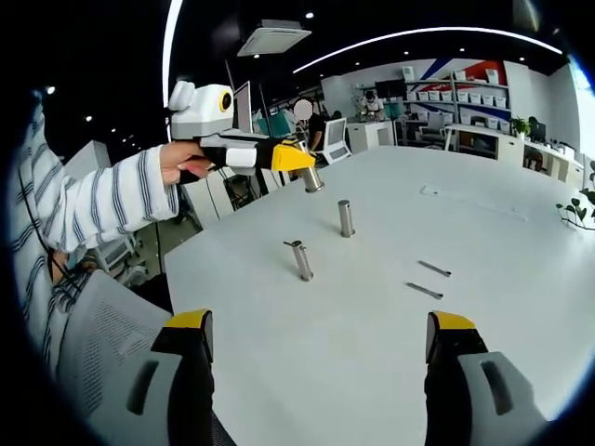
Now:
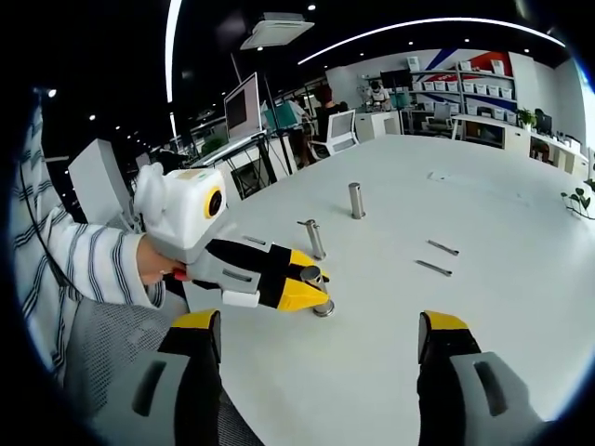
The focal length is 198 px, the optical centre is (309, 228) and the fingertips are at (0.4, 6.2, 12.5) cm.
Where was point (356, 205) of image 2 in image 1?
[345, 223]
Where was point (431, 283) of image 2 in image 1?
[421, 306]
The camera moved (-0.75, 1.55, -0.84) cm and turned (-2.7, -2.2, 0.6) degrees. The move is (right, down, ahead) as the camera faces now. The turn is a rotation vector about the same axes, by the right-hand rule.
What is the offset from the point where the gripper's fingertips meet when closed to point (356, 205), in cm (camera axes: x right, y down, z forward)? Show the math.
Match in image 1: (345, 223)
Lens distortion: small
Without the rotation = (345, 223) rotated by (2.7, 2.2, -0.6) degrees = (353, 213)
Shift in y = 213 − 205 = 8 px, too small to triangulate
Depth by eye ≈ 33.8 cm
Right of the camera ≈ 8.2 cm
Down from the camera ≈ -3.9 cm
From the fingertips = (right, down, depth) − fingertips = (8.2, -3.9, 33.8) − (0.4, 6.2, 12.5) = (7.8, -10.1, 21.3) cm
Between the fingers? no
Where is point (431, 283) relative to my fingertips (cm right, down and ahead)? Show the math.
Match in image 1: (421, 306)
Lens distortion: too large to triangulate
Depth by eye ≈ 19.7 cm
Right of the camera ≈ 14.5 cm
Down from the camera ≈ 6.6 cm
From the fingertips = (right, down, depth) − fingertips = (14.5, 6.6, 19.7) − (0.4, 6.2, 12.5) = (14.1, 0.4, 7.2) cm
Between the fingers? no
